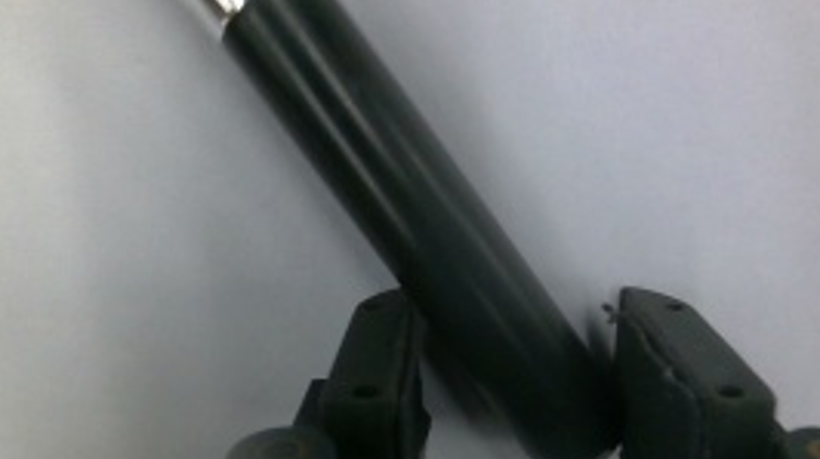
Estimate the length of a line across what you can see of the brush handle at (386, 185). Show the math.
Actual span ≈ 1.4 cm
Endpoints: (349, 213), (441, 146)
Apparent span = √((441 - 349)² + (213 - 146)²) = 114 px
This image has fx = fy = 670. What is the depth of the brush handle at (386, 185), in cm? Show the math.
Distance = focal length · actual span / apparent span = 670 · 1.4 / 114 = 8.2 cm
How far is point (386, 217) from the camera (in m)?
0.08
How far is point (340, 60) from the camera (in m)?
0.08
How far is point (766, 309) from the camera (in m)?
0.11
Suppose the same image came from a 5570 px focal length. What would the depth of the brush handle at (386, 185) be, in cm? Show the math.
Distance = focal length · actual span / apparent span = 5570 · 1.4 / 114 = 68.4 cm
